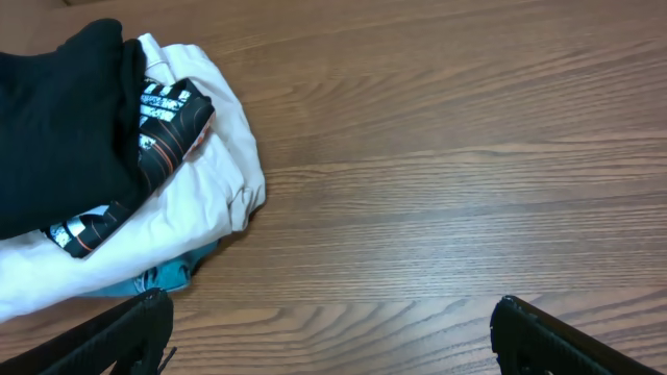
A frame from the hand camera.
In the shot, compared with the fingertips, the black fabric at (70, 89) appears higher.
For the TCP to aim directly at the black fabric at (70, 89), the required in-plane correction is 236 mm to the left and 20 mm up.
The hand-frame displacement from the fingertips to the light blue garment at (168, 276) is 161 mm to the left, 149 mm down and 185 mm forward.
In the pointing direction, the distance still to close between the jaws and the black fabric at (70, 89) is 236 mm.
